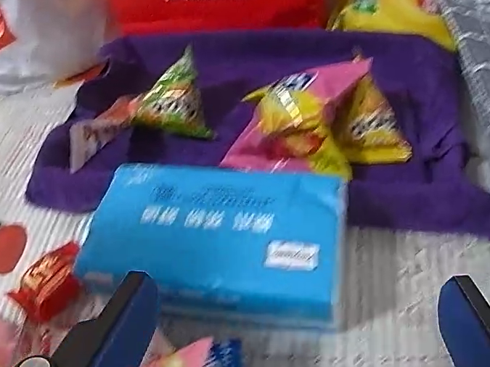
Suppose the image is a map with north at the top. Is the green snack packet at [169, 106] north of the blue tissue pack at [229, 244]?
yes
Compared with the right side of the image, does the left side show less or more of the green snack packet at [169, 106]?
more
